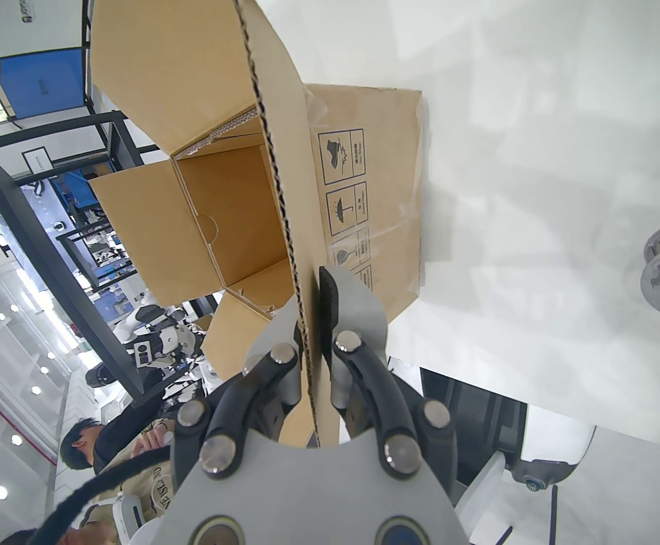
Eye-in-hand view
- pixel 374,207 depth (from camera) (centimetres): 18.8
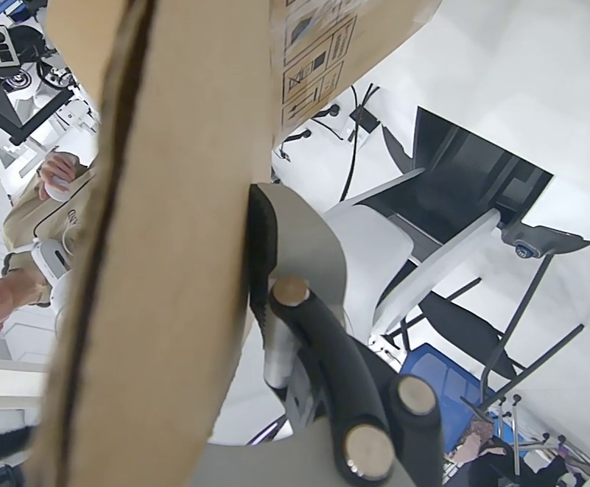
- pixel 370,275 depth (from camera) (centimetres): 59.6
